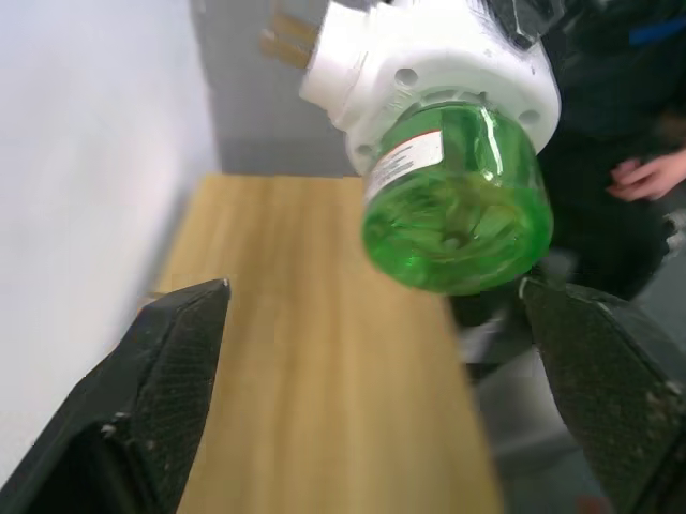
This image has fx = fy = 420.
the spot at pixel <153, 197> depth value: 16.7 in
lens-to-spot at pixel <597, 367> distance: 2.9 in
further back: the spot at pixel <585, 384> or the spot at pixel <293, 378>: The spot at pixel <293, 378>
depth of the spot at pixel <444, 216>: 4.2 in
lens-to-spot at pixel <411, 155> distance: 4.1 in
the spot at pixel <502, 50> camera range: 4.1 in
